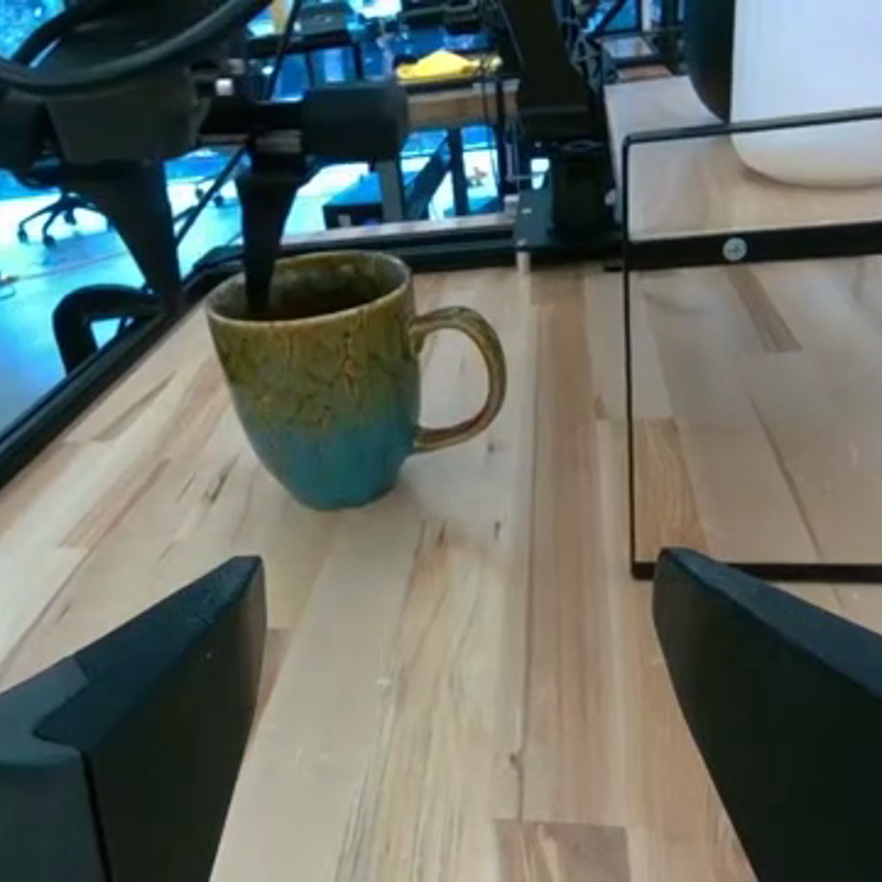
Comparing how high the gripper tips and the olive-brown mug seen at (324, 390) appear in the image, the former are lower.
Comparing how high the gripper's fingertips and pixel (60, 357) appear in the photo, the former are lower.
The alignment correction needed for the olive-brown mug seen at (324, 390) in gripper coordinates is 4cm left and 5cm down.
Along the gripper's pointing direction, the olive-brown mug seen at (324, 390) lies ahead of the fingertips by 26cm.
